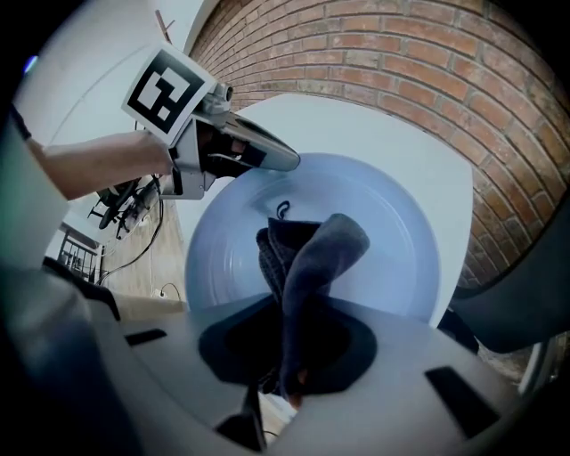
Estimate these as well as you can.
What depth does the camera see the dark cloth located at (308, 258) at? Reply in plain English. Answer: Measured from the camera, the dark cloth located at (308, 258) is 0.094 m away.
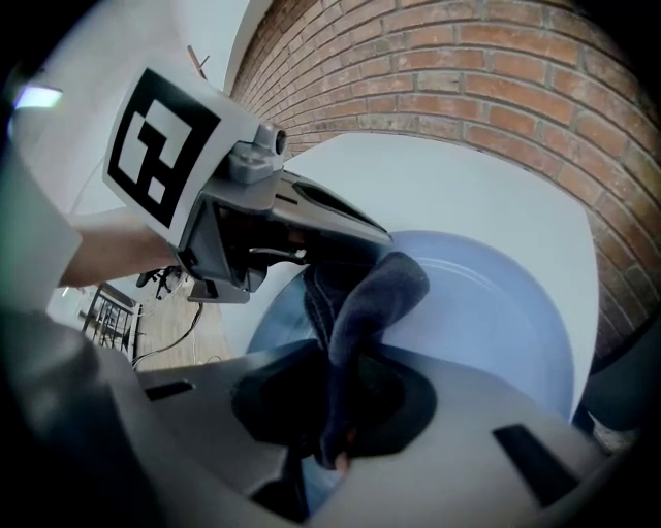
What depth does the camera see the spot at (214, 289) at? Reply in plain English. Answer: Measured from the camera, the spot at (214, 289) is 0.117 m away.
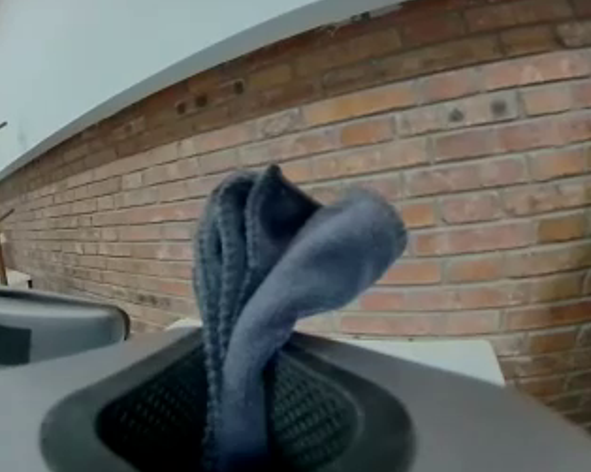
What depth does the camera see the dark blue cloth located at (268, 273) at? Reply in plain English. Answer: Measured from the camera, the dark blue cloth located at (268, 273) is 0.100 m away.
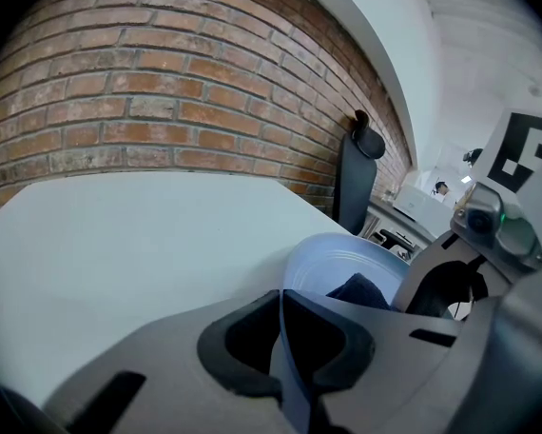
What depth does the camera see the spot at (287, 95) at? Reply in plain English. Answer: Measured from the camera, the spot at (287, 95) is 0.387 m away.
